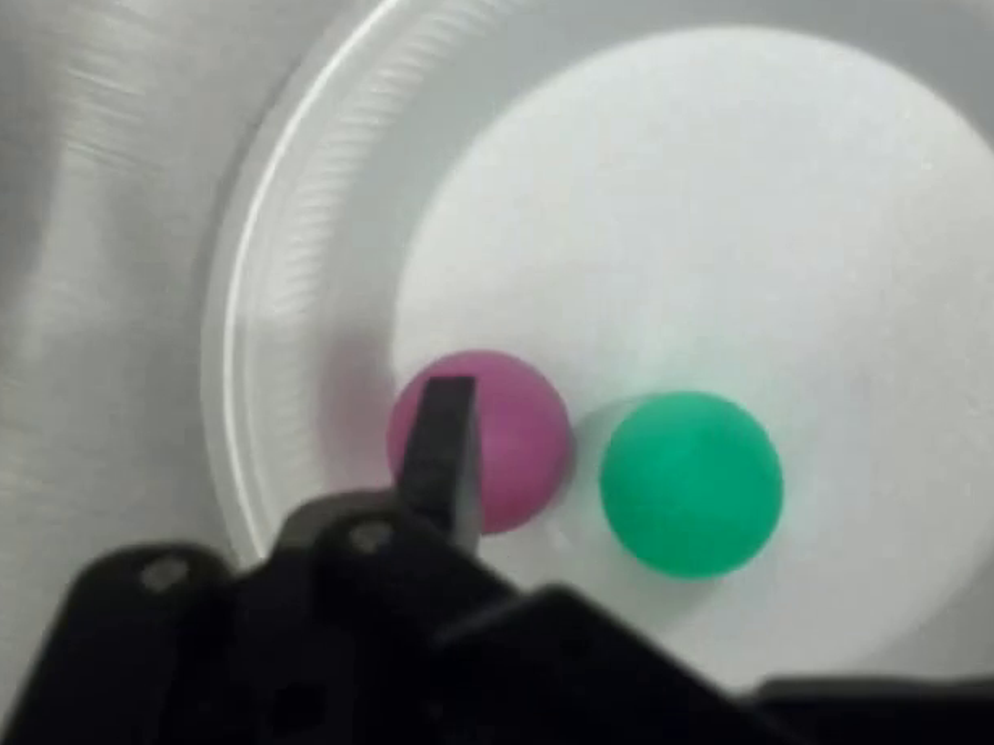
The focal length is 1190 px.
[request] Before I pick it up, is the green ball near (692, 467) wider than 7 centimetres? Yes or no?
[reply] No.
[request] How far off is the white plate near (757, 141) from whoever took this picture? Answer in cm. Digits only.
[reply] 26.8
[request] Work out how far the green ball near (692, 467) is from the pink ball near (527, 435). Answer in cm. Digits only.
[reply] 3.5
